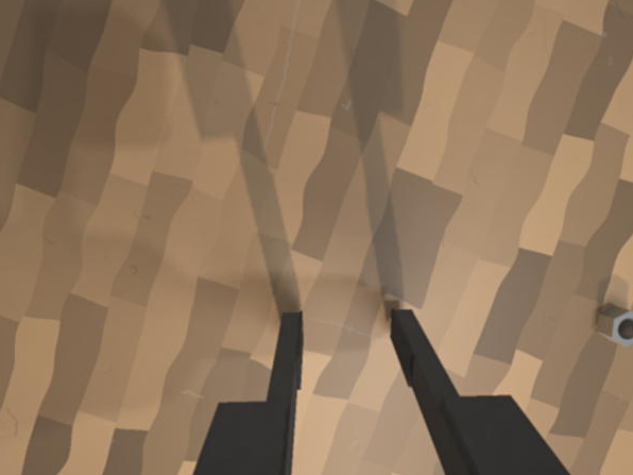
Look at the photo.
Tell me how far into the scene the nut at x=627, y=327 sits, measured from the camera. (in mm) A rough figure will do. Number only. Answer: 131
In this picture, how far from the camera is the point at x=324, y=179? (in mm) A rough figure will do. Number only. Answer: 121
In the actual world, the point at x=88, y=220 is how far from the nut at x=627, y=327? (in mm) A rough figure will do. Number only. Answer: 215
